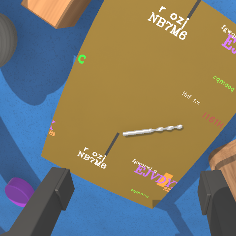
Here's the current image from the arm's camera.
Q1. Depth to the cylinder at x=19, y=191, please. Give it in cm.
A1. 27.3

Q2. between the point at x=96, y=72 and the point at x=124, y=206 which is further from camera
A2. point at x=124, y=206

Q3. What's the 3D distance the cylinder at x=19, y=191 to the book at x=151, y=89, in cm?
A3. 23.7

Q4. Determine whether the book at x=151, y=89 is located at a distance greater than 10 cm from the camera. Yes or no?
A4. yes

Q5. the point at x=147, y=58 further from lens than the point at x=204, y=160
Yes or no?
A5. no

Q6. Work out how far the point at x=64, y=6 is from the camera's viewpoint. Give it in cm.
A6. 13.9

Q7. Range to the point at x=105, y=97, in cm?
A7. 17.6

